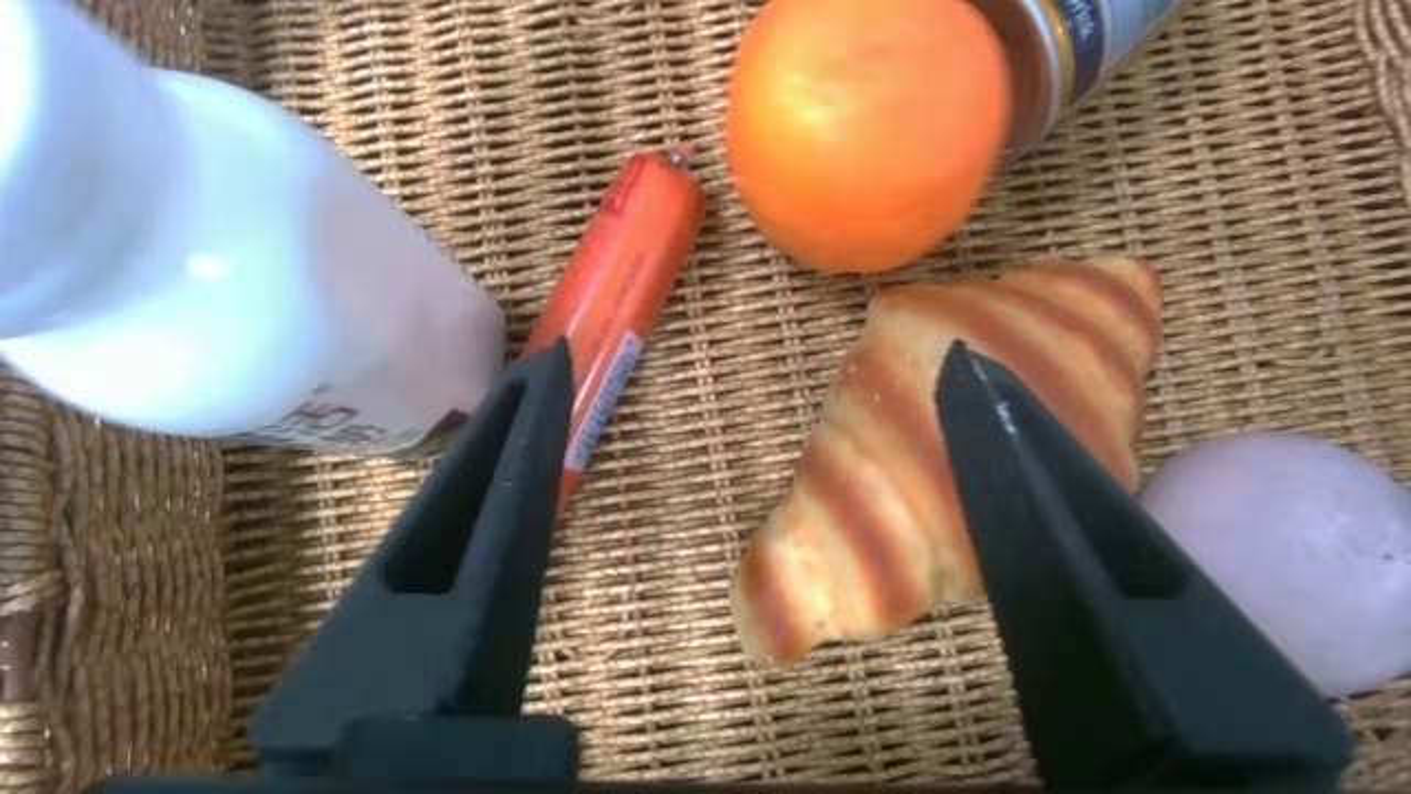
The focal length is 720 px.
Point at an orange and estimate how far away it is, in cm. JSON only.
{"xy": [865, 126], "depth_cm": 15.8}
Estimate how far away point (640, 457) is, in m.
0.22
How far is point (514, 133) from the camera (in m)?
0.23
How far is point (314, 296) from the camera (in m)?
0.11
